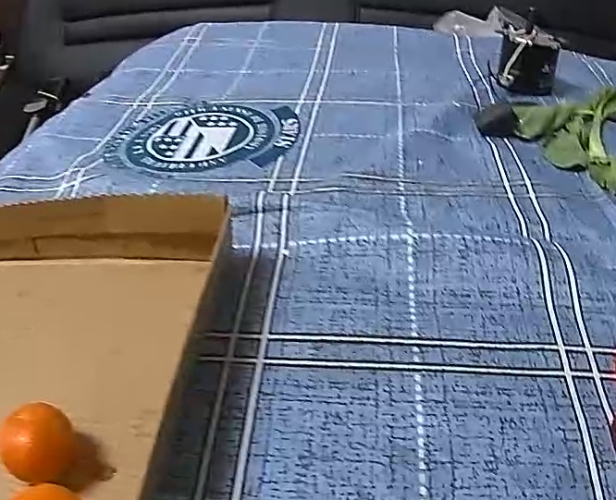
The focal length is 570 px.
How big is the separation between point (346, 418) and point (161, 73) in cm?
46.4

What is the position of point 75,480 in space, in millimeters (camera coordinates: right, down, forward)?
(-96, 84, 200)

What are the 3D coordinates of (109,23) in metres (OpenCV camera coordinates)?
(-0.552, -0.632, 1.402)

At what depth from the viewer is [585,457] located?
199mm

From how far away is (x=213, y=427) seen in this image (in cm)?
22.2

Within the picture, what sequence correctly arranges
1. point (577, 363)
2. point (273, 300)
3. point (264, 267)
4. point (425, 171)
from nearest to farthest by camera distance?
point (577, 363)
point (273, 300)
point (264, 267)
point (425, 171)

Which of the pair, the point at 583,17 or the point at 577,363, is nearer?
the point at 577,363

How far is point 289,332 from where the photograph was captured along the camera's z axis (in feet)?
0.87

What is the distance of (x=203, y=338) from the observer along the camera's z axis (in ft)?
0.85

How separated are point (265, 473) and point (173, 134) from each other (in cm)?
31.7

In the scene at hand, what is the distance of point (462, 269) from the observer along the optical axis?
290 millimetres

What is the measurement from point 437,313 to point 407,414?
0.211 ft

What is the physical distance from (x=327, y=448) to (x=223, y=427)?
4.4 cm

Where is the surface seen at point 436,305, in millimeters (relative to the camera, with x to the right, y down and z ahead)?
(63, 27, 277)

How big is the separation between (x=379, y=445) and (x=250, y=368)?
6.9 cm

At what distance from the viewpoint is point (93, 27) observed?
1414mm

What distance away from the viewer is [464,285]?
284mm

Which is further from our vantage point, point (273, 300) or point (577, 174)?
point (577, 174)

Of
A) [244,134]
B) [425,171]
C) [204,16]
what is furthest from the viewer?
[204,16]

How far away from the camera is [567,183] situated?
0.37 meters

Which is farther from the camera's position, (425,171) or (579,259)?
(425,171)

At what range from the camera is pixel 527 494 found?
0.19 metres

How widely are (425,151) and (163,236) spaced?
0.20m
